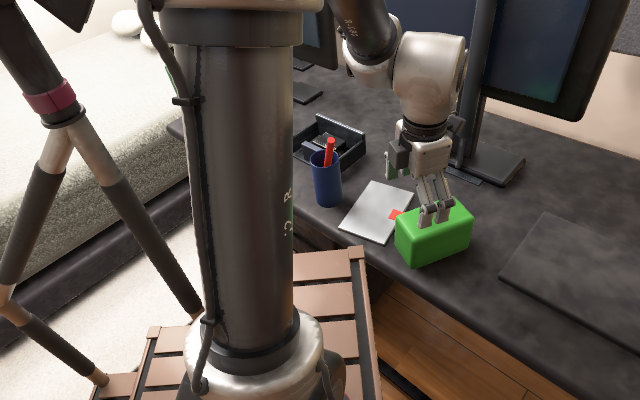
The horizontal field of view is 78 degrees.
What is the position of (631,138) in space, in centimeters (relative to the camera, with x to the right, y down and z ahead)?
(155.9, -30.8, 197.0)

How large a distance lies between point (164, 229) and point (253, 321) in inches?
70.02

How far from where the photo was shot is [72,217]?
5.277 ft

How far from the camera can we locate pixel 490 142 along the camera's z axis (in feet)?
3.547

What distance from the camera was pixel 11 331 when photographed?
156.5cm

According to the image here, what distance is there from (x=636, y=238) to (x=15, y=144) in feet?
7.280

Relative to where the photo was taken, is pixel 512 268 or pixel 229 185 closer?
pixel 229 185

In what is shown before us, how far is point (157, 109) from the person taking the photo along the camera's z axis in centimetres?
181.1

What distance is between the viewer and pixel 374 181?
1.005 meters

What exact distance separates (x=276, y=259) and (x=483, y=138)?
99.2 cm

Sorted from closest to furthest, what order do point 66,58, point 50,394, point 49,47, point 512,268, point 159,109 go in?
point 512,268 < point 50,394 < point 159,109 < point 66,58 < point 49,47

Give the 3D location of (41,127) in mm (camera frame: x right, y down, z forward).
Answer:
(-1284, -334, 1814)

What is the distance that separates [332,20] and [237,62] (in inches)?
38.32

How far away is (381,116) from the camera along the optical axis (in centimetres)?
123.0

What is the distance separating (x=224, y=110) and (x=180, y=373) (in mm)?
792

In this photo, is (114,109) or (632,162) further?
(114,109)

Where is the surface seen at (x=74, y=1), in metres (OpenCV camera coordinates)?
(-0.244, -0.197, 0.391)

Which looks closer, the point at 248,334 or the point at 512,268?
the point at 248,334

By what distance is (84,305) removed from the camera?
1724 mm

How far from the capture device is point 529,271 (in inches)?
30.11

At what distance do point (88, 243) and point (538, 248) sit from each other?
68.74 inches

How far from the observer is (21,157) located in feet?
5.418

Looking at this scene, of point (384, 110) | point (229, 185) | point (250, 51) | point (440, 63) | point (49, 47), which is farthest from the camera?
point (49, 47)
